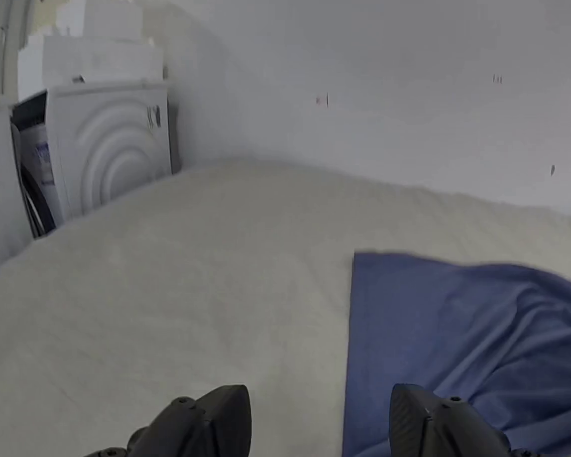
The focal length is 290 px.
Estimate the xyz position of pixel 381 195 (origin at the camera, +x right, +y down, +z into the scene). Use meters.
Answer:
(0.268, -0.098, 0.767)

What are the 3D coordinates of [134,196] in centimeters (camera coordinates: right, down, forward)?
(-40.0, -9.3, 69.4)

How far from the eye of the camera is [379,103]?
3.095 feet

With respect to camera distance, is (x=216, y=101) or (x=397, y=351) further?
(x=216, y=101)

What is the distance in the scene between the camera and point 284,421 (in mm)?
202

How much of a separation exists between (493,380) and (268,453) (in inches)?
9.94

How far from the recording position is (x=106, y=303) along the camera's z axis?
0.327m

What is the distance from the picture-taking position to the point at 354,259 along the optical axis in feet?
1.382

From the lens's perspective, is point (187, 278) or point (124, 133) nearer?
point (187, 278)

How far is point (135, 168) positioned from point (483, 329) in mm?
1055

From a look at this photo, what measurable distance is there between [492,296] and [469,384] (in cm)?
15.7

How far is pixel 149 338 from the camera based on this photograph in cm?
28.0

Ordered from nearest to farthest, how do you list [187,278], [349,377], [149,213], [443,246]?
[349,377] → [187,278] → [443,246] → [149,213]

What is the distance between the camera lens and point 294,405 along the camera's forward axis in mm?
215

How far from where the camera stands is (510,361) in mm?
243

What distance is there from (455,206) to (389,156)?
1.163 ft

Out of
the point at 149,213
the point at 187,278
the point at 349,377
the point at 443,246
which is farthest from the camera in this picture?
the point at 149,213

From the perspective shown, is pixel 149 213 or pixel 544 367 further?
pixel 149 213

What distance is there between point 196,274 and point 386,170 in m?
0.866

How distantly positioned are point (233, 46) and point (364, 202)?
2.728ft

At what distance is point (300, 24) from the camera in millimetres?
897

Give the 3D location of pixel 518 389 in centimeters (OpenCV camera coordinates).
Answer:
(25.7, 17.4, 20.8)

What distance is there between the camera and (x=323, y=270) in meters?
0.404
